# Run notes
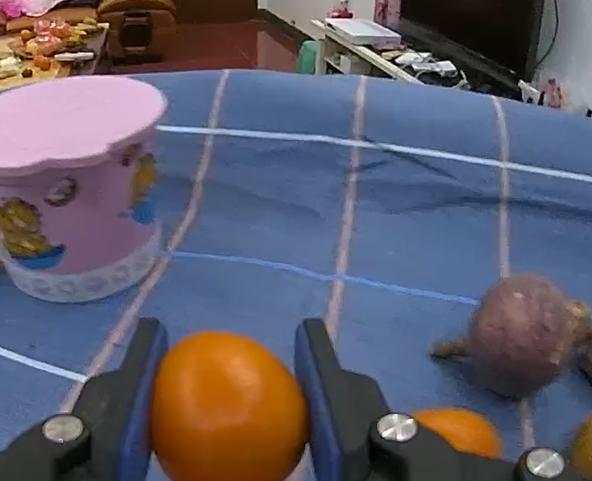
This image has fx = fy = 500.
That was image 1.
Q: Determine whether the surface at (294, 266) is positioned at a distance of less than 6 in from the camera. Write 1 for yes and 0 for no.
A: 0
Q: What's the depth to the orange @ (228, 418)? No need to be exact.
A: I'd estimate 4 in.
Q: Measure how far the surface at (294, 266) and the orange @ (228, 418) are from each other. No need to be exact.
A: Close to 6 in.
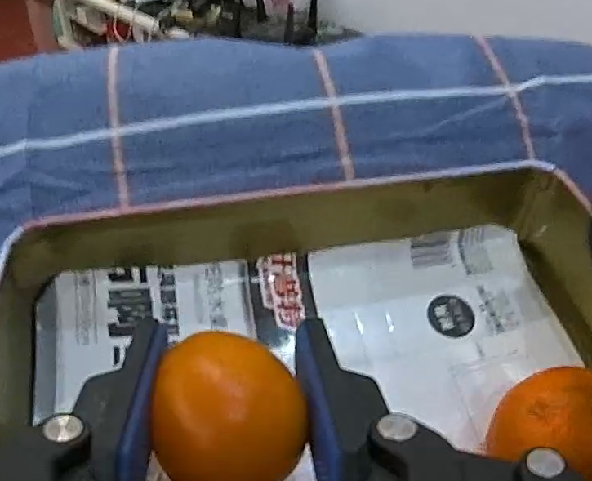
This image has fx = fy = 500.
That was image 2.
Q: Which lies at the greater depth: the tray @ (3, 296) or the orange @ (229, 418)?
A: Farther: the tray
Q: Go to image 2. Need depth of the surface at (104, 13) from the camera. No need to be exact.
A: 62 in from the camera.
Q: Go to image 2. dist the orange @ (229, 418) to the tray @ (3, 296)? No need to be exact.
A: Looks like 3 in.
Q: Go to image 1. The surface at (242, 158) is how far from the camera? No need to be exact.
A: Estimated at 12 in.
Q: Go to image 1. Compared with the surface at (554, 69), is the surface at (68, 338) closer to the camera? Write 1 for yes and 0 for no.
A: 1
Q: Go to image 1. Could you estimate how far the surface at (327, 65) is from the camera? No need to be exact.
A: About 89 in.
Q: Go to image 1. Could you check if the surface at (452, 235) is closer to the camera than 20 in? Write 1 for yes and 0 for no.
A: 1
